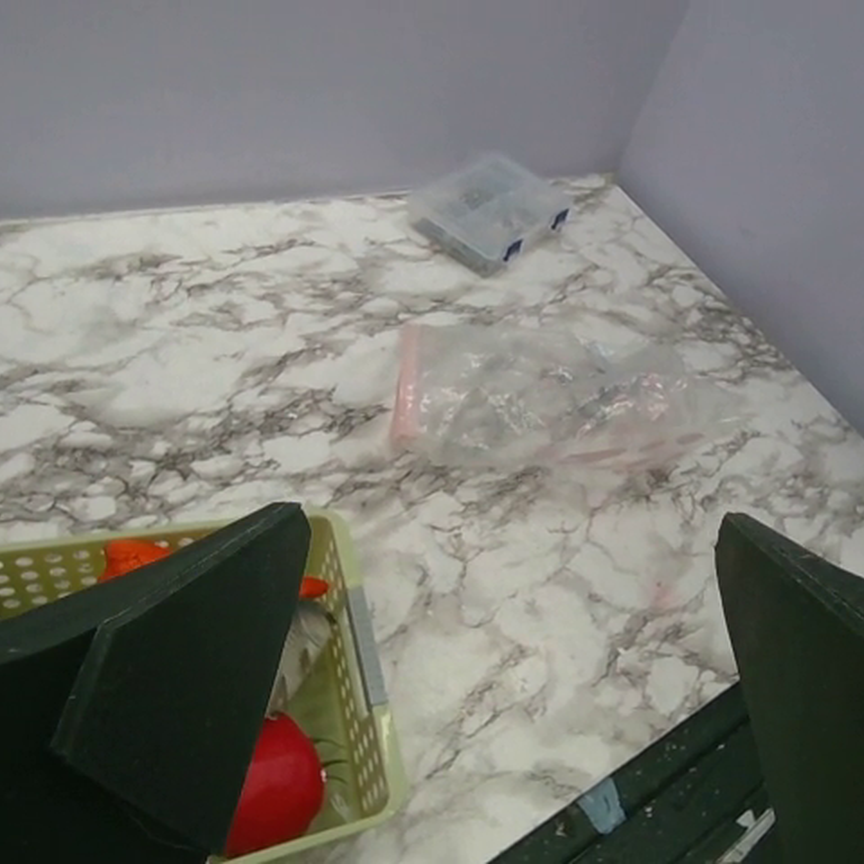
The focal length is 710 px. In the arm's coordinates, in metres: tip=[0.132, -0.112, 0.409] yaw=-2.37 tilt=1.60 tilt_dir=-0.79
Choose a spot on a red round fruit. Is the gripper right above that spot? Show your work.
Red round fruit: at (283, 792)
Where the gripper would land: below the image
Error right in the image: about -0.034 m
Error up in the image: about 0.026 m
Image right, in the arm's axes = (cos(yaw), sin(yaw)) = (cos(-2.37), sin(-2.37)) = (-0.717, -0.697)
Image up, in the arm's axes = (-sin(yaw), cos(yaw)) = (0.697, -0.717)
Move = error right * image right + error up * image up = -0.034 * (-0.717, -0.697) + 0.026 * (0.697, -0.717) = (0.042, 0.005) m
New position = tip + move = (0.132, -0.112) + (0.042, 0.005) = (0.174, -0.107) m
Length of the move = sqrt(0.042^2 + 0.005^2) = 0.042 m
Lined up (within 0.02 m)? 0.042 >= 0.02, so no
